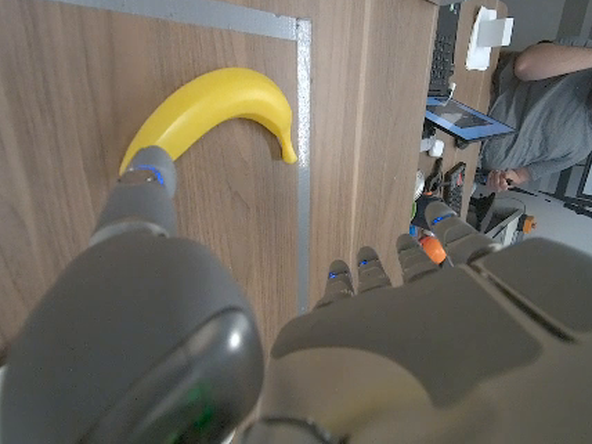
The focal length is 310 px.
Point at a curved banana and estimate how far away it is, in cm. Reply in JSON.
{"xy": [233, 93], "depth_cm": 24.2}
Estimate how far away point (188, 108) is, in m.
0.22
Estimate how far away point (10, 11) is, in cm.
17.7
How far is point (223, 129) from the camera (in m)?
0.28
